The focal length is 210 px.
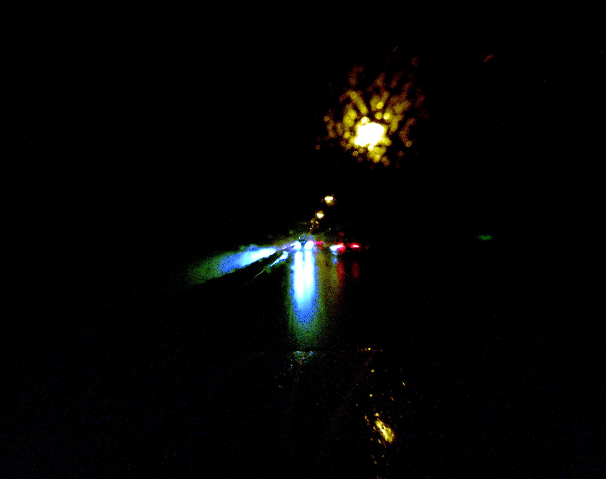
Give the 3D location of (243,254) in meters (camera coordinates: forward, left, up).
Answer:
(11.48, 3.29, -0.68)

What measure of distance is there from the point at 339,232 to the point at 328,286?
36.5 meters

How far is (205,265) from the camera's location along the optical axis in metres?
7.38

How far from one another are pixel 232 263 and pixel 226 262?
92cm

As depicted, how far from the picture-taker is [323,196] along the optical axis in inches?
685

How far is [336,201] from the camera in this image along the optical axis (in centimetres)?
1974

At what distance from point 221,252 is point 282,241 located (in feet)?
75.7

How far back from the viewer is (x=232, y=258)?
10.1m

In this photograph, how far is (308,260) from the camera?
16.7m

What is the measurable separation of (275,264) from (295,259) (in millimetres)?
3940

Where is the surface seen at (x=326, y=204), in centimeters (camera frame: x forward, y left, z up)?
(2091, -214, 372)

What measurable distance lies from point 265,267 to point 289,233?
1389 inches

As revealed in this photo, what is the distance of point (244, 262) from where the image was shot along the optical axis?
11.8m

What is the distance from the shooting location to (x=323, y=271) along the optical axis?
433 inches

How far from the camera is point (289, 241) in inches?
1825

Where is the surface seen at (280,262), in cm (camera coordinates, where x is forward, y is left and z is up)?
(1581, 175, -155)

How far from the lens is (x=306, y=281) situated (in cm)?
851
